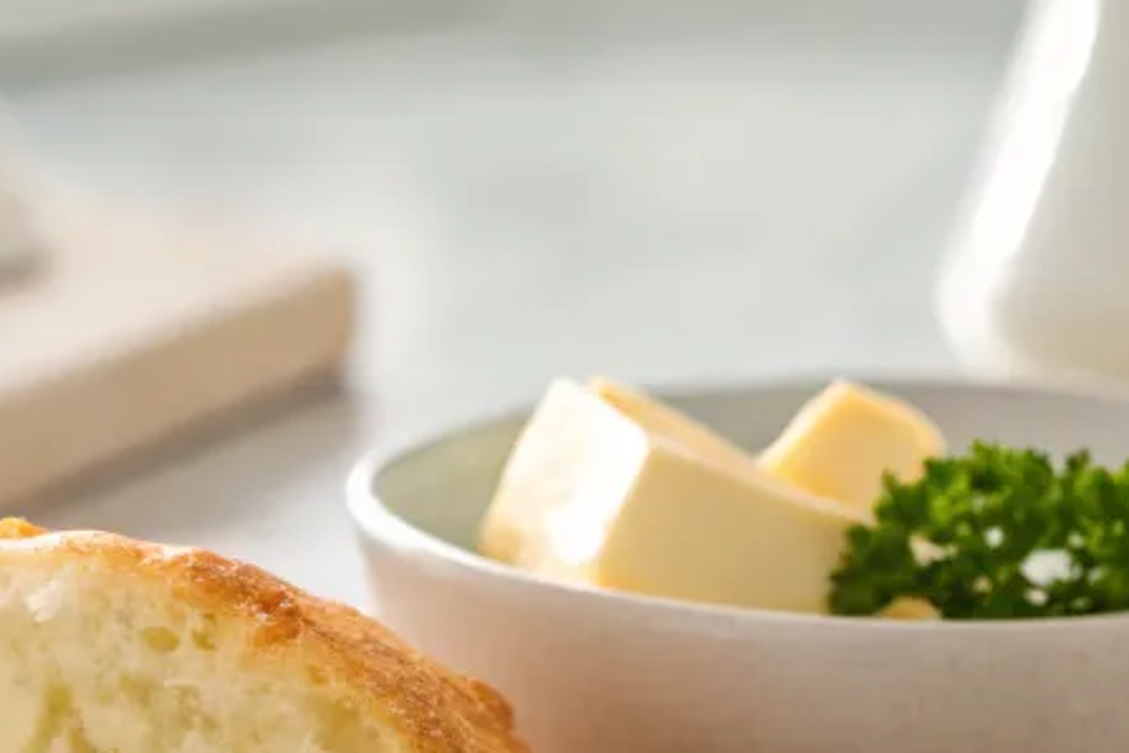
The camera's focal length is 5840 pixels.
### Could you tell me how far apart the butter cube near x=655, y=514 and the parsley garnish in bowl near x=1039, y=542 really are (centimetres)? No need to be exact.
4 centimetres

